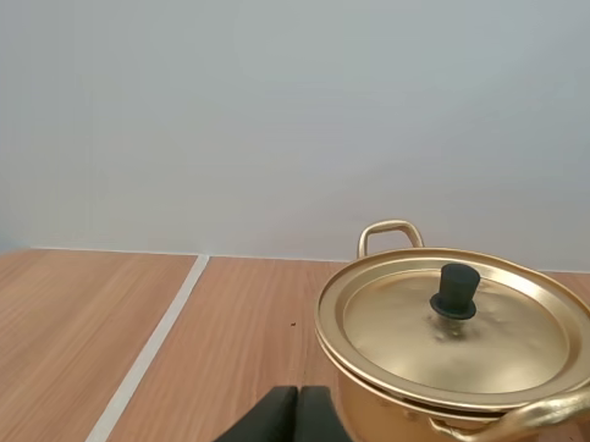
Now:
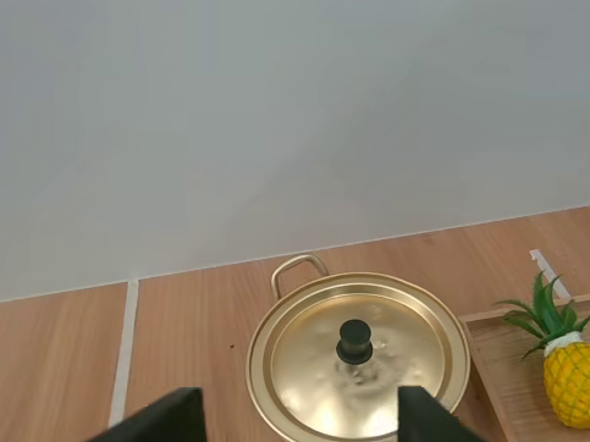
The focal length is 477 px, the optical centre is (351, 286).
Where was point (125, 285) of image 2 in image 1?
[194, 257]
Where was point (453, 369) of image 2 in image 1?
[583, 346]
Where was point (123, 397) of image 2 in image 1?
[159, 345]
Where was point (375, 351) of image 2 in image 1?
[479, 313]
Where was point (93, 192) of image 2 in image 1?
[197, 139]
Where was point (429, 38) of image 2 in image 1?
[571, 32]
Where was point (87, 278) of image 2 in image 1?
[160, 242]
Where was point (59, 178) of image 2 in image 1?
[171, 117]
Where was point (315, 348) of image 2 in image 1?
[403, 298]
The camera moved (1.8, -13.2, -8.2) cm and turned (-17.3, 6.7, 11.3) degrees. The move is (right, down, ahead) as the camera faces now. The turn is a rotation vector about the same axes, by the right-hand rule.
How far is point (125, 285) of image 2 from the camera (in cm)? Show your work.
In image 1: (194, 257)
Lens distortion: small
Without the rotation = (194, 257) rotated by (17.3, -6.7, -11.3) degrees = (100, 143)
Disparity in y = 143 - 285 = -142 px
Pixels from centre = 143 - 286 = -143 px
Depth = (focal length * move down - pixels from centre * move ahead) / disparity = (477 * (-13.2) - (-143) * (-8.2)) / (-142) = (-6296.4 - 1172.6) / (-142) = -7469 / (-142) = 52.6 cm
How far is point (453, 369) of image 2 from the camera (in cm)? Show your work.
In image 1: (583, 346)
Lens distortion: small
Without the rotation = (583, 346) rotated by (17.3, -6.7, -11.3) degrees = (514, 162)
Disparity in y = 162 - 369 = -207 px
Pixels from centre = 162 - 286 = -124 px
Depth = (focal length * move down - pixels from centre * move ahead) / disparity = (477 * (-13.2) - (-124) * (-8.2)) / (-207) = (-6296.4 - 1016.8) / (-207) = -7313.2 / (-207) = 35.3 cm
